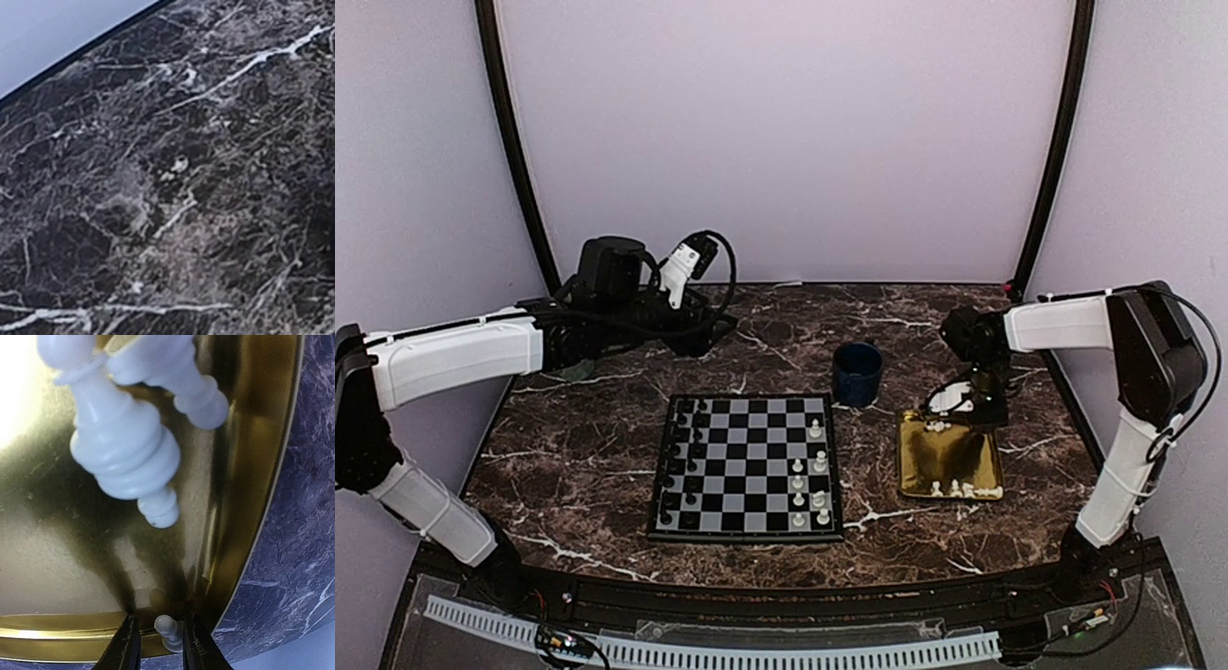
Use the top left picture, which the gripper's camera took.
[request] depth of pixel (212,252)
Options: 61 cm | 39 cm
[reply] 39 cm
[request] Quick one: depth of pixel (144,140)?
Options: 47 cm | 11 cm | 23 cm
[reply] 47 cm
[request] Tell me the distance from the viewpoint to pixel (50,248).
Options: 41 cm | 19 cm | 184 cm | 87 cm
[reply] 41 cm
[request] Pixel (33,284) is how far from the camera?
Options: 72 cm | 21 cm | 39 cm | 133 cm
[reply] 39 cm
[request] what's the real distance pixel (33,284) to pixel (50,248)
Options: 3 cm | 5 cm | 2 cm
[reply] 3 cm
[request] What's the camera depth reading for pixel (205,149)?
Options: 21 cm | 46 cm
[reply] 46 cm
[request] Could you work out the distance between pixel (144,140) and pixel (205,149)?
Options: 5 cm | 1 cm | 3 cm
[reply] 5 cm
